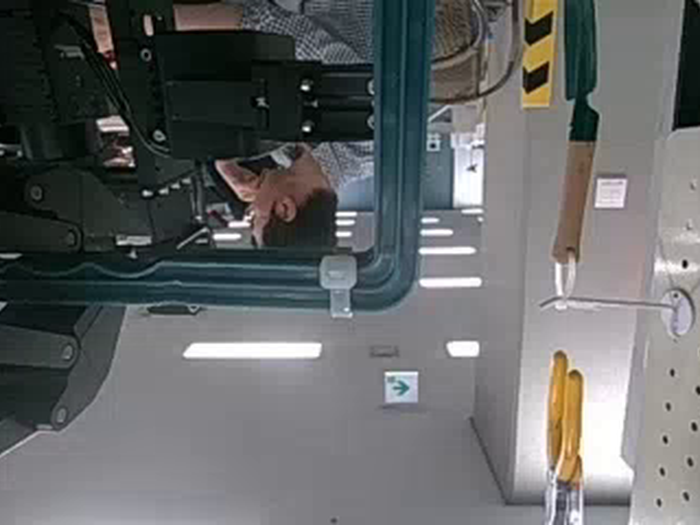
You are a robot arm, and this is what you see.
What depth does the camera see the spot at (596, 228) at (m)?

1.99

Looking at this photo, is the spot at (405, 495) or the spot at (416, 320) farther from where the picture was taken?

spot at (416, 320)

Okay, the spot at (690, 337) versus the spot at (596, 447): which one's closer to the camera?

spot at (690, 337)

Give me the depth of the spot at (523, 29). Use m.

1.98

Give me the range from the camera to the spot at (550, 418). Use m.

0.40

